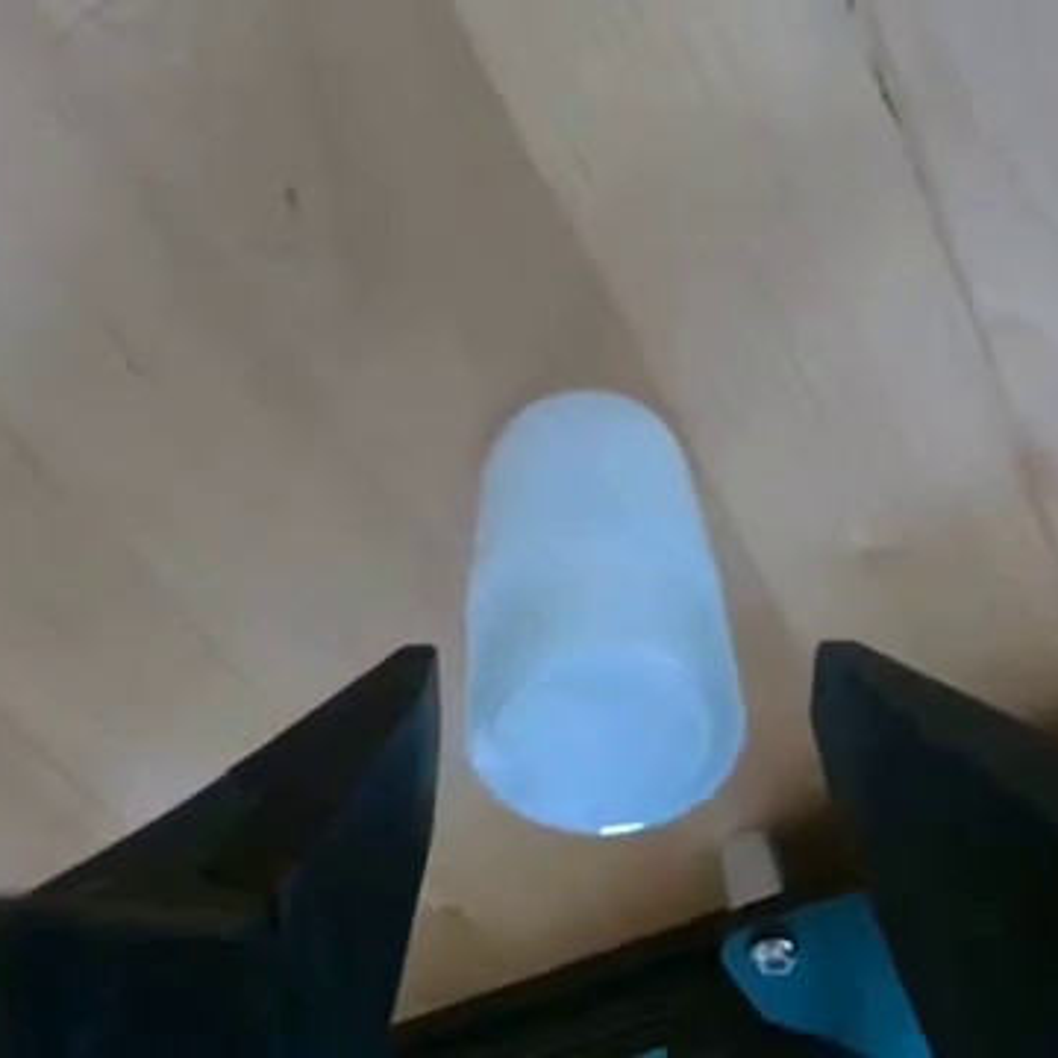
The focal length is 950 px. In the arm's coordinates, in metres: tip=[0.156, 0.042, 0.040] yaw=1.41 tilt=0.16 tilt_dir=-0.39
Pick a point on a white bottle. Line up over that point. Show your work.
White bottle: at (603, 736)
Where the gripper would land: (641, 682)
Error right in the picture ≈ -0.004 m
Error up in the picture ≈ -0.004 m
Picture right, in the arm's axes = (cos(yaw), sin(yaw)) = (cos(1.41), sin(1.41)) = (0.160, 0.987)
Picture up, in the arm's axes = (-sin(yaw), cos(yaw)) = (-0.987, 0.160)
Move = error right · picture right + error up · picture up = -0.004 · (0.160, 0.987) + (-0.004) · (-0.987, 0.160) = (0.003, -0.005) m
Goal = tip + move = (0.156, 0.042) + (0.003, -0.005) = (0.159, 0.037) m
Length of the move = √(0.003² + (-0.005)²) = 0.006 m
Already lined up (within 0.02 m)? 0.006 < 0.02, so yes
